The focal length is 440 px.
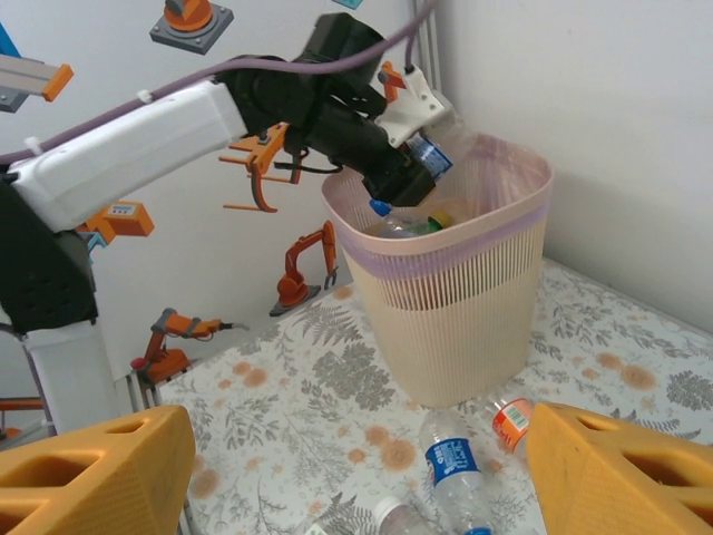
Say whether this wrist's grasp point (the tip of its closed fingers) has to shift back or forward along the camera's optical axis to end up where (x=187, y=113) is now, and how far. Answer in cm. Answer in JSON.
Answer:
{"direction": "forward", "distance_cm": 27.2}

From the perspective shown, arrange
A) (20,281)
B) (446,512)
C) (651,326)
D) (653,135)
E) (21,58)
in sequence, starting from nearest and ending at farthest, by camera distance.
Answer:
1. (20,281)
2. (446,512)
3. (21,58)
4. (653,135)
5. (651,326)

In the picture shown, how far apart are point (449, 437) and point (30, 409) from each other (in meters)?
0.701

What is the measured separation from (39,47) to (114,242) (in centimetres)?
28.2

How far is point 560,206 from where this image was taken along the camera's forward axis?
802 mm

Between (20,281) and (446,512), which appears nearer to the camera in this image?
(20,281)

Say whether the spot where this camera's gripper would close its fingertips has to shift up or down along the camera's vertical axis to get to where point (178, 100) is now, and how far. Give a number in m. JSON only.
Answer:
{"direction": "up", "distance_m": 0.171}

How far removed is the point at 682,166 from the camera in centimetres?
59.4

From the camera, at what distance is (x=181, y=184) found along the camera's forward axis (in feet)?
2.370

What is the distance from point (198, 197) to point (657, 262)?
0.754 m

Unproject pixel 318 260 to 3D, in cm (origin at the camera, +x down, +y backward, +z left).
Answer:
(-1.3, -93.2, 8.4)

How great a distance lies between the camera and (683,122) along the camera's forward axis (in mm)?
569

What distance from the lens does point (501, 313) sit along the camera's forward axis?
0.525 m

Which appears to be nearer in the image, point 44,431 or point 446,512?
point 446,512

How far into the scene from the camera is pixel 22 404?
727 mm

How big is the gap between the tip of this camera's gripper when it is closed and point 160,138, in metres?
0.345

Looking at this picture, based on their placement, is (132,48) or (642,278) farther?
(642,278)

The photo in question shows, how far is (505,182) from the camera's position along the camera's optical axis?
0.591 metres

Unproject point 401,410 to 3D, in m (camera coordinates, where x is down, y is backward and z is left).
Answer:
(0.206, -0.626, -0.063)

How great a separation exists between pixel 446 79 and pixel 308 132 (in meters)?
0.572

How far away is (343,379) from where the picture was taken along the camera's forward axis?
0.694 m

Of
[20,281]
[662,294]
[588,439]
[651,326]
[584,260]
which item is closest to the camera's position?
[588,439]

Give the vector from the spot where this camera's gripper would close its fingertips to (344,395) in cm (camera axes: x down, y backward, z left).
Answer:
(16.2, -57.6, 2.0)

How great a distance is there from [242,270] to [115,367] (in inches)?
11.19

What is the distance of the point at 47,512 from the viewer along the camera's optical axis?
56mm

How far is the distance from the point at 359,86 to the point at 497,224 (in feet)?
0.646

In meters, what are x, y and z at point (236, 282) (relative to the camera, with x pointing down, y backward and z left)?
(0.031, -0.852, 0.235)
